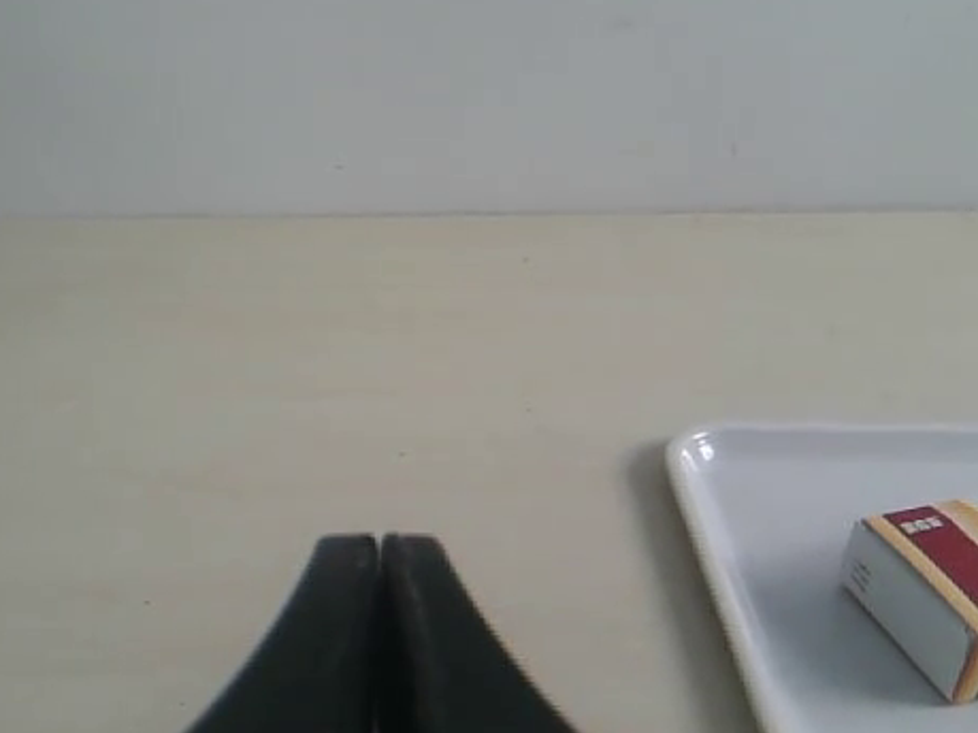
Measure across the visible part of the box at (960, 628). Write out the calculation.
Actual size: about 6.5 cm
Edge pixels: (950, 501), (967, 700)
Size in the image = sqrt((967 - 950)^2 + (700 - 501)^2) = 200 px
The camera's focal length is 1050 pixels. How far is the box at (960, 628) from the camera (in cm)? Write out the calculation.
Distance = focal length * actual size / size in the image = 1050 * 6.5 / 200 = 34.1 cm
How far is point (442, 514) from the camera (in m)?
0.42
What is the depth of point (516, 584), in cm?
38.9
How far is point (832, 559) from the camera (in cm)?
39.8
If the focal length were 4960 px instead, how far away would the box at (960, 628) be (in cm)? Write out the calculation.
Distance = focal length * actual size / size in the image = 4960 * 6.5 / 200 = 161.2 cm
